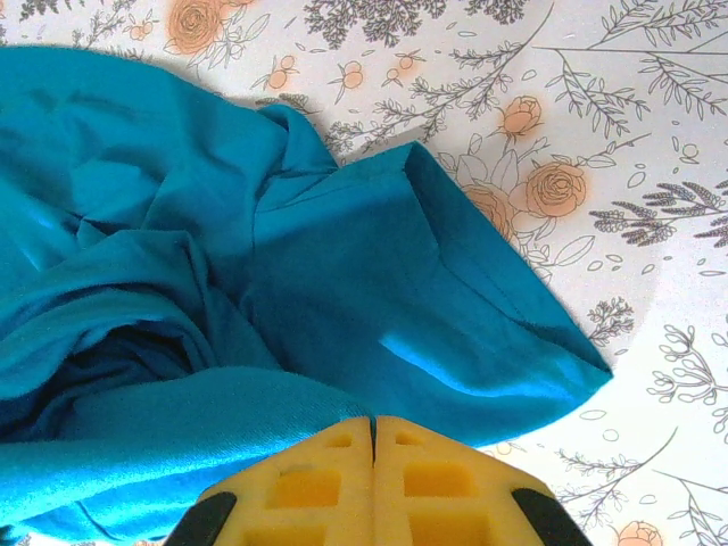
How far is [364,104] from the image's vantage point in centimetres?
24.1

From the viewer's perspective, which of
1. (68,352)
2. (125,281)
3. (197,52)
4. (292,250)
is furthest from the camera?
(197,52)

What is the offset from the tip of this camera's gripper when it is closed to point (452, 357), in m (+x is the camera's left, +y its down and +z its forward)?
(-0.038, 0.004, 0.113)

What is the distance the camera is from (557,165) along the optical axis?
8.20 inches

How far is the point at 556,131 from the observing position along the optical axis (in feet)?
0.685

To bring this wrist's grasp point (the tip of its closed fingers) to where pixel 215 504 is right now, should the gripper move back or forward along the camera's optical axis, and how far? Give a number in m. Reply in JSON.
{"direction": "back", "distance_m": 0.033}

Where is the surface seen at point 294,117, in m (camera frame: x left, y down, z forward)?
(0.039, -0.083, 0.238)

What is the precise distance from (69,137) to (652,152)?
0.339 meters

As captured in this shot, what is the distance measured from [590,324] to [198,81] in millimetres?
264

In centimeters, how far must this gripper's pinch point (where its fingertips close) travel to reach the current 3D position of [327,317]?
13.7

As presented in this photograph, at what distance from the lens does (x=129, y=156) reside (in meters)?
0.275

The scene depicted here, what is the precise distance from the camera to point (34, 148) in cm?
30.2

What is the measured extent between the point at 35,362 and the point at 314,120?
17.5 centimetres

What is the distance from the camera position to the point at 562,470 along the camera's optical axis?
0.672ft

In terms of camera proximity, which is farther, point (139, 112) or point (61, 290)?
point (139, 112)

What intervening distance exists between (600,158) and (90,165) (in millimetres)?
291

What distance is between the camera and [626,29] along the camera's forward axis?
0.655ft

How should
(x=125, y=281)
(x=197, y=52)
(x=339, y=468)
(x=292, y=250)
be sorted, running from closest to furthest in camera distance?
(x=339, y=468)
(x=125, y=281)
(x=292, y=250)
(x=197, y=52)

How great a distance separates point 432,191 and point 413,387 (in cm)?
9.5

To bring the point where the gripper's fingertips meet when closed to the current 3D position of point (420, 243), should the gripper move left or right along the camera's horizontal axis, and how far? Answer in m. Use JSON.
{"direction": "right", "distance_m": 0.025}

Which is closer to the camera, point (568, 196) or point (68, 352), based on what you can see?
point (68, 352)

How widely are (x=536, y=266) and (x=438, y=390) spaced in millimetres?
75

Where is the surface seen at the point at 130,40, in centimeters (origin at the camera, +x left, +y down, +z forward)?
(16.0, -15.7, 29.6)

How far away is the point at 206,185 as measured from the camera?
242 mm

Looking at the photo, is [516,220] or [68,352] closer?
[68,352]

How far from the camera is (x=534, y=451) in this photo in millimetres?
209

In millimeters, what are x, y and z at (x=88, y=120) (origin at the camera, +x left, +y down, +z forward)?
(184, -100, 289)
